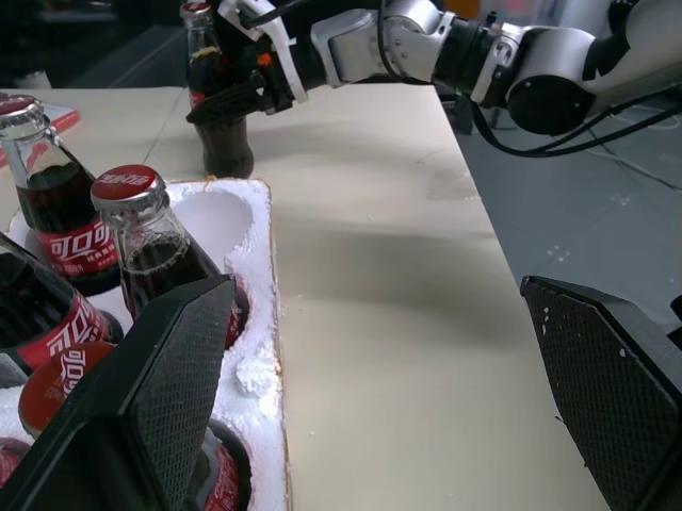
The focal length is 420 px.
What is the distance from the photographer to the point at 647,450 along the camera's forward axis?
0.203 ft

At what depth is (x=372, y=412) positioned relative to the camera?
0.919ft

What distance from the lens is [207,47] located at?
38.0cm

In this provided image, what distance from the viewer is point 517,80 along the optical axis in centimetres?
33.1

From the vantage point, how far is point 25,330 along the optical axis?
0.623ft

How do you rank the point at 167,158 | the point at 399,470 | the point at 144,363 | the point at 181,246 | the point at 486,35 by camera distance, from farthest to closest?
the point at 167,158 > the point at 486,35 > the point at 399,470 > the point at 181,246 > the point at 144,363

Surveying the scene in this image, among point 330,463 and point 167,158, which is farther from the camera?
point 167,158

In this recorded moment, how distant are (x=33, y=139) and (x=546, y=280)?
254mm

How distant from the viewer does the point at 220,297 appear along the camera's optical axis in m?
0.091

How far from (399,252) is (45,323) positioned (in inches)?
10.81

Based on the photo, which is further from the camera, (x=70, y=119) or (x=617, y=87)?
(x=70, y=119)

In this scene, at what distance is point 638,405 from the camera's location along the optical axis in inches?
2.49

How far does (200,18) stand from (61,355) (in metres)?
0.349

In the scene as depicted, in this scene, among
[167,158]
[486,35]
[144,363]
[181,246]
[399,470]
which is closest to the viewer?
[144,363]

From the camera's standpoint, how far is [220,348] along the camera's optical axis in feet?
0.296

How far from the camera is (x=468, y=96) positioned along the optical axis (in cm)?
36.7

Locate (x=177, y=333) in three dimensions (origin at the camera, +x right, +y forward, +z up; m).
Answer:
(-0.027, 0.069, -0.012)

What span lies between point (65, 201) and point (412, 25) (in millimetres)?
284

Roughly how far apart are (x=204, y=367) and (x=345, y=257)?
0.997ft

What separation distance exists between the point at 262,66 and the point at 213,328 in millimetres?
345

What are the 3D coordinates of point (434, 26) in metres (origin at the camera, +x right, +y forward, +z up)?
(0.078, 0.342, 0.193)

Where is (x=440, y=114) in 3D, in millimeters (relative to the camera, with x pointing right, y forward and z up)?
(144, 599, 208)

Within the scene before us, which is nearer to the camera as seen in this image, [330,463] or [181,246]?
[181,246]
